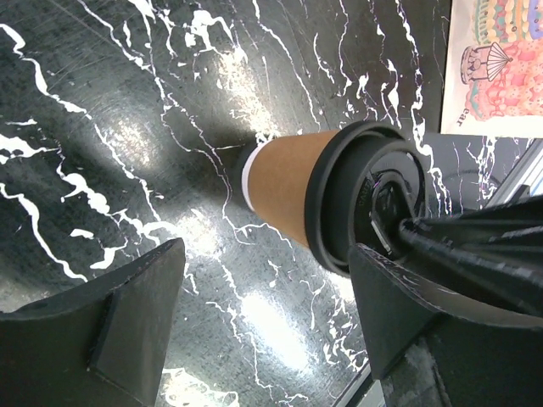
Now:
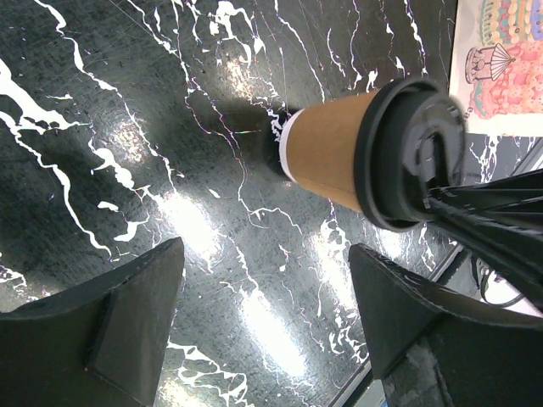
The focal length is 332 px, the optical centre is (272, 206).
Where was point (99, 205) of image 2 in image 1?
[72, 233]
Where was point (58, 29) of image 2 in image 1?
[16, 50]
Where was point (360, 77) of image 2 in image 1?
[350, 83]
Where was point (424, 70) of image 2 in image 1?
[418, 72]
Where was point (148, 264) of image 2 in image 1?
on the gripper
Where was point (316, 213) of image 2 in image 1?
hidden
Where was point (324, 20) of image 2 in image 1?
[310, 25]
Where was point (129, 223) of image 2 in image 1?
[106, 249]
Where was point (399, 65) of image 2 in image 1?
[391, 68]
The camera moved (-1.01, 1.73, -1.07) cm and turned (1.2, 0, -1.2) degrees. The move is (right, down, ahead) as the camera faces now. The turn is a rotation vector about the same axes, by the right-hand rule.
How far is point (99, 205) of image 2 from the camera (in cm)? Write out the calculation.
Match in image 1: (72, 233)
Lens distortion: small
Corrected for the turn = (72, 233) rotated by (-1.2, 0, 1.2) degrees = (71, 236)
Shift in y = 236 - 205 = 31 px
Pixels from centre = 236 - 206 = 30 px
Depth = (focal length * move down - pixels from centre * move ahead) / shift = (332 * 1.73 - 30 * (-1.07)) / 31 = (574.36 - (-32.1)) / 31 = 606.46 / 31 = 19.6 cm
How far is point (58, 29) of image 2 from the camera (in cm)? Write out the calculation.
Match in image 1: (16, 50)
Lens distortion: small
Corrected for the turn = (16, 50) rotated by (-1.2, 0, 1.2) degrees = (22, 53)
Shift in x = 22 - 58 = -36 px
Pixels from centre = 22 - 272 = -250 px
Depth = (focal length * move right - pixels from centre * move ahead) / shift = (332 * (-1.01) - (-250) * (-1.07)) / (-36) = (-335.32 - 267.5) / (-36) = -602.82 / (-36) = 16.7 cm
